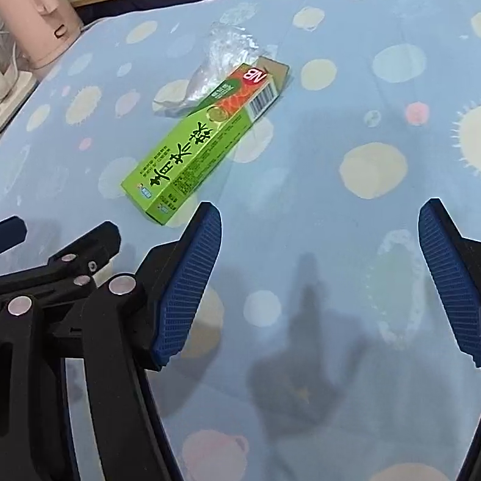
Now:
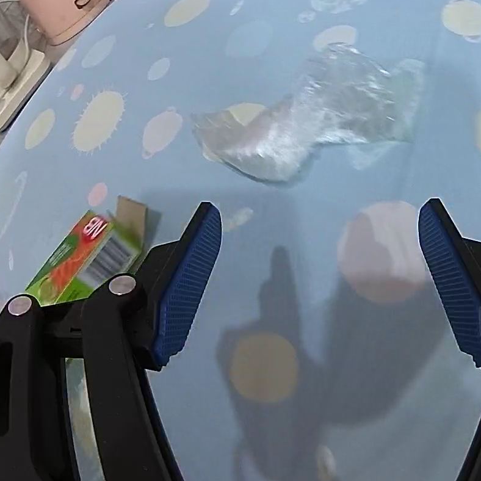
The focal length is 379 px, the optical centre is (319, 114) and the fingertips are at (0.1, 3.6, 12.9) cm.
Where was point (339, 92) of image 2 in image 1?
[230, 57]
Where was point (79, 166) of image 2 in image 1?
[72, 132]
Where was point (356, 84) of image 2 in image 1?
[241, 53]
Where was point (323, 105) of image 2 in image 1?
[220, 65]
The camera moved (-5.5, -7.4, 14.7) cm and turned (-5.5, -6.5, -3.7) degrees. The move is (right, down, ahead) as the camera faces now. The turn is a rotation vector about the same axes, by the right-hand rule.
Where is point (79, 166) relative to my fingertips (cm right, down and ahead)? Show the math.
In image 1: (72, 132)
Lens distortion: too large to triangulate
Estimated depth ≈ 25.0 cm
Right of the camera ≈ -18.7 cm
Down from the camera ≈ 4.0 cm
From the fingertips = (right, down, depth) − fingertips = (-18.7, 4.0, 25.0) − (0.1, 3.6, 12.9) = (-18.8, 0.4, 12.1) cm
Between the fingers? no
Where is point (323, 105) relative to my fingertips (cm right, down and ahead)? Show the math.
In image 1: (220, 65)
Lens distortion: small
Without the rotation = (220, 65) rotated by (5.5, 6.5, 3.7) degrees = (268, 24)
Disparity in y = 24 − 105 = -81 px
Pixels from centre = 24 − 114 = -90 px
Depth = (focal length × move down − pixels from centre × move ahead) / disparity = (379 × (-7.4) − (-90) × 14.7) / (-81) = (-2804.6 − (-1323)) / (-81) = -1481.6 / (-81) = 18.3 cm
Right of the camera = (x − centre x) × depth / focal length = (323 − 319) × 18.3 / 379 = 0.2 cm
Down from the camera = (y − centre y) × depth / focal length = (105 − 114) × 18.3 / 379 = -0.4 cm
From the fingertips = (right, down, depth) − fingertips = (0.2, -0.4, 18.3) − (0.1, 3.6, 12.9) = (0.1, -4.0, 5.4) cm
Between the fingers? no
